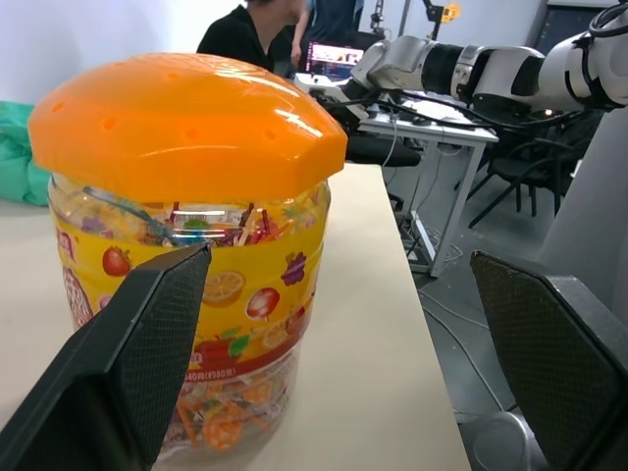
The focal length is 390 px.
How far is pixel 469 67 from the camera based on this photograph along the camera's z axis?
1.367ft

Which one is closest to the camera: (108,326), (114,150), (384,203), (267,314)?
(108,326)

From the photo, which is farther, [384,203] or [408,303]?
[384,203]

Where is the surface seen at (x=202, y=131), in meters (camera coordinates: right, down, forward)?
(-0.034, -0.032, 0.118)

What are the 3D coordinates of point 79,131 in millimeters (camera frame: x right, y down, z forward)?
(-72, -33, 117)

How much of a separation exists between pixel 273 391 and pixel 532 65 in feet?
1.276

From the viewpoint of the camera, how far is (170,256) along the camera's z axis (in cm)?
8.7

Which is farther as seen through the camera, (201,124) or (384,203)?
(384,203)

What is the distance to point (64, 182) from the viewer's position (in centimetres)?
13.4

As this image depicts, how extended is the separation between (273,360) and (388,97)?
466 mm

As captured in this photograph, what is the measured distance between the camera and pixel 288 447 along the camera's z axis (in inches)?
9.06

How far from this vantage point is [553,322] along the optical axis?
0.069 metres

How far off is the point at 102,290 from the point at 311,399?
0.168 meters

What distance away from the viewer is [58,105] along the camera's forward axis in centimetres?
12.6

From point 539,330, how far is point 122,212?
123mm

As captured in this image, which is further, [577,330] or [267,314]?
[267,314]

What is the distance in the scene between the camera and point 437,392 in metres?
0.288

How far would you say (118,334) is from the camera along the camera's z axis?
0.195 ft

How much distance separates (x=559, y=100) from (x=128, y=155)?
399mm

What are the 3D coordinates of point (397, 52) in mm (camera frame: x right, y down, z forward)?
(103, -225, 465)

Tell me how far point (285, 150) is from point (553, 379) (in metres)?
0.096

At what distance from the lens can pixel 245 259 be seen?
144 millimetres

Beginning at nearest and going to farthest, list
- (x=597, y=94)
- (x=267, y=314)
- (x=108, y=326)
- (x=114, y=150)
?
(x=108, y=326), (x=114, y=150), (x=267, y=314), (x=597, y=94)
